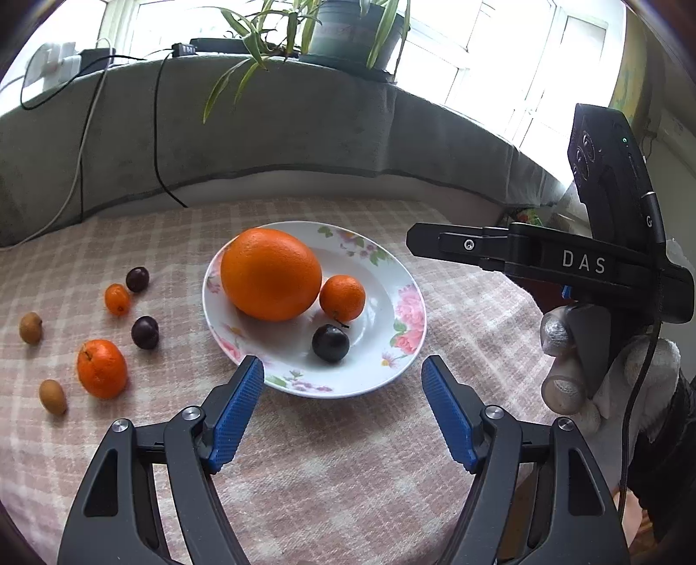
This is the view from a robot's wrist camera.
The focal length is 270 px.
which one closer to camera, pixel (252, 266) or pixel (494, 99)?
pixel (252, 266)
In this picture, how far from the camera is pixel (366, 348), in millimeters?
202
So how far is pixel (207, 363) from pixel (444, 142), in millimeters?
487
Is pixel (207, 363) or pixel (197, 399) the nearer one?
pixel (197, 399)
